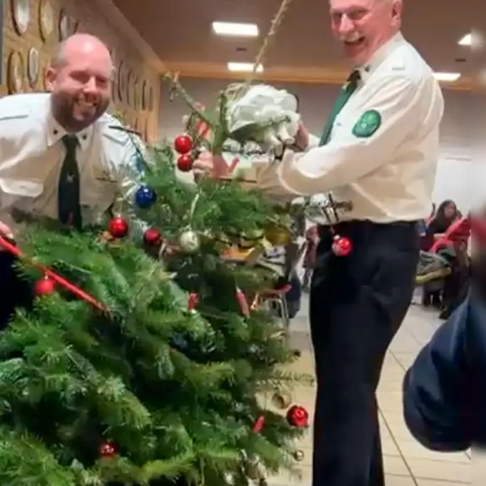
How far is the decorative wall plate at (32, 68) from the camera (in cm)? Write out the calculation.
Edges: (33, 46), (33, 89)
Actual size: about 20.1 cm
Apparent size = 89 - 46 = 43 px
Focal length: about 880 px
Distance = focal length * actual size / apparent size = 880 * 20.1 / 43 = 411.3 cm
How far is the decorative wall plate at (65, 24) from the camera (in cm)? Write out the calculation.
Edges: (64, 8), (64, 39)
Actual size: about 16.2 cm
Apparent size = 39 - 8 = 31 px
Distance = focal length * actual size / apparent size = 880 * 16.2 / 31 = 459.9 cm
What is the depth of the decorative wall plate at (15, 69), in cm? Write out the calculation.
Edges: (13, 49), (11, 94)
Actual size: about 19.4 cm
Apparent size = sqrt((13 - 11)^2 + (94 - 49)^2) = 45 px
Distance = focal length * actual size / apparent size = 880 * 19.4 / 45 = 379.4 cm
